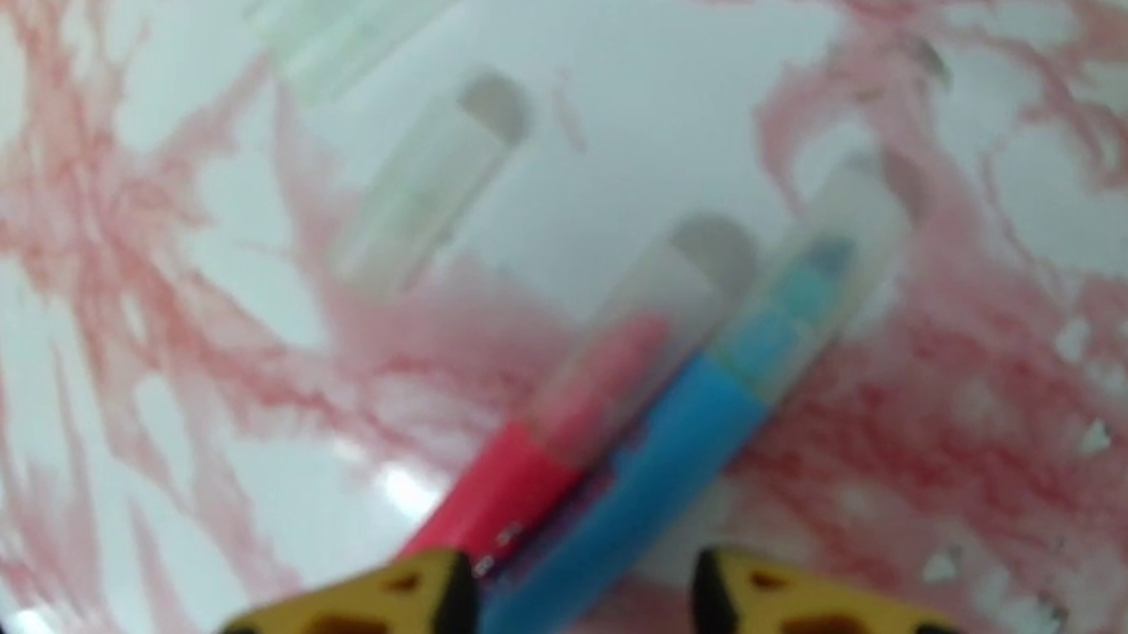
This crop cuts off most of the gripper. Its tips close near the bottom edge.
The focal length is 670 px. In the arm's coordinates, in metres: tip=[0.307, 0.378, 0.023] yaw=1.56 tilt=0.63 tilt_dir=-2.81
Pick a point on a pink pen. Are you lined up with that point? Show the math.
Pink pen: at (689, 280)
Where the gripper would land if lowered vertically: (612, 578)
Gap right in the picture ≈ 0.011 m
Gap up in the picture ≈ 0.047 m
Picture right, in the arm's axes = (cos(yaw), sin(yaw)) = (cos(1.56), sin(1.56)) = (0.011, 1.000)
Picture up, in the arm's axes = (-sin(yaw), cos(yaw)) = (-1.000, 0.011)
Move = gap right * picture right + gap up * picture up = 0.011 * (0.011, 1.000) + 0.047 * (-1.000, 0.011) = (-0.047, 0.012) m
Target = tip + move = (0.307, 0.378) + (-0.047, 0.012) = (0.260, 0.390) m
Distance to move = sqrt((-0.047)^2 + 0.012^2) = 0.049 m
Lined up (within 0.02 m)? 0.049 >= 0.02, so no
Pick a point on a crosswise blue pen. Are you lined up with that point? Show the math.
Crosswise blue pen: at (849, 237)
Where the gripper would land if lowered vertically: (612, 578)
Gap right in the picture ≈ 0.037 m
Gap up in the picture ≈ 0.053 m
Picture right, in the arm's axes = (cos(yaw), sin(yaw)) = (cos(1.56), sin(1.56)) = (0.011, 1.000)
Picture up, in the arm's axes = (-sin(yaw), cos(yaw)) = (-1.000, 0.011)
Move = gap right * picture right + gap up * picture up = 0.037 * (0.011, 1.000) + 0.053 * (-1.000, 0.011) = (-0.053, 0.038) m
Target = tip + move = (0.307, 0.378) + (-0.053, 0.038) = (0.254, 0.416) m
Distance to move = sqrt((-0.053)^2 + 0.038^2) = 0.065 m
Lined up (within 0.02 m)? 0.065 >= 0.02, so no
